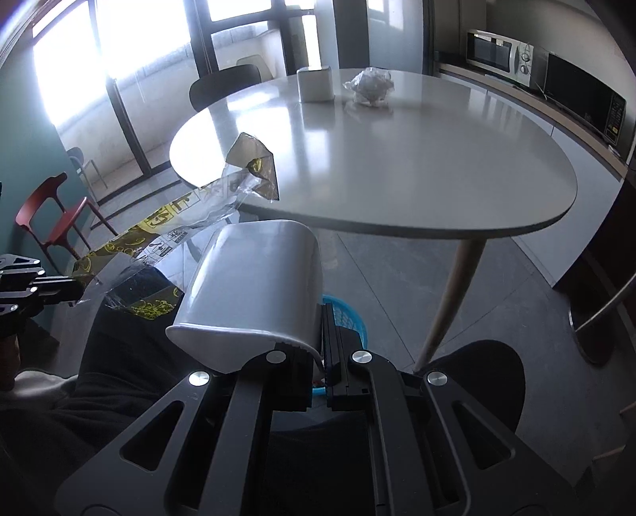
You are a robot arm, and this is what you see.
The spot at (342, 162) lies at roughly 0.211 meters from the camera.
Out of the spot at (170, 230) and the spot at (272, 360), the one further from the camera is the spot at (170, 230).
Relative to the camera, the spot at (474, 177) sits at a depth of 0.185 meters.
From the lens, the spot at (209, 78) is about 1.184 meters away.
Looking through the camera, the spot at (497, 312) is about 0.780 meters away.
The distance between the lens and the spot at (280, 218) is 0.174 meters.
The distance separating the spot at (209, 78) and the spot at (474, 177) is roughly 1.678 meters.
